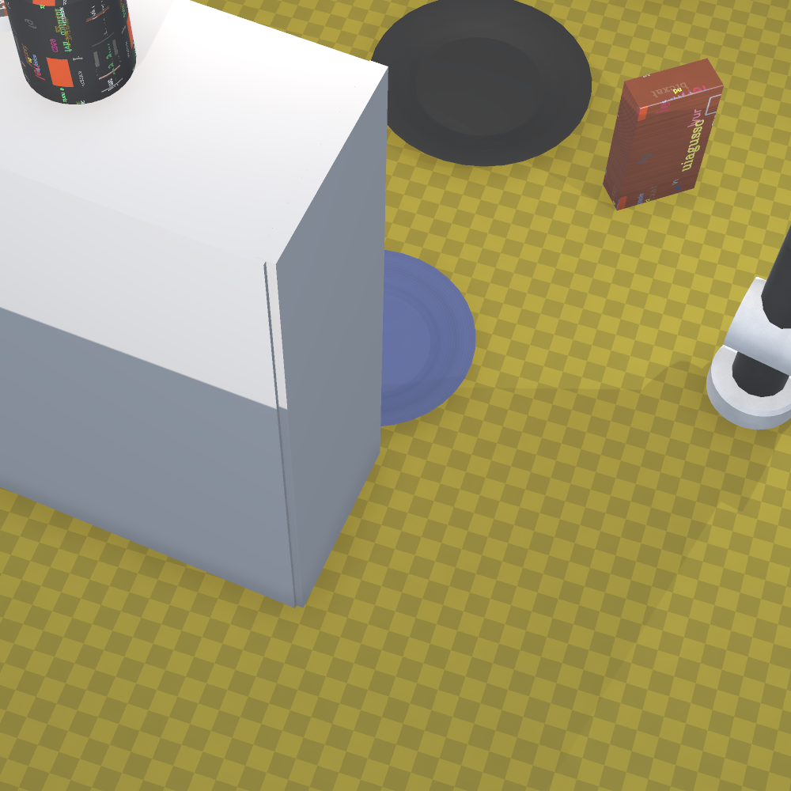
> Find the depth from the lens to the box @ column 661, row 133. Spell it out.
One hundred sixty-eight centimetres.
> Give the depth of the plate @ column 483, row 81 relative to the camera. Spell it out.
One hundred eighty-six centimetres.
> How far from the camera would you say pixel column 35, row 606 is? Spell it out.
One hundred fifty-three centimetres.
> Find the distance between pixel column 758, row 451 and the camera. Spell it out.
One hundred sixty-three centimetres.
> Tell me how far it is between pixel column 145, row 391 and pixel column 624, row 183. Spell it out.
Sixty-eight centimetres.
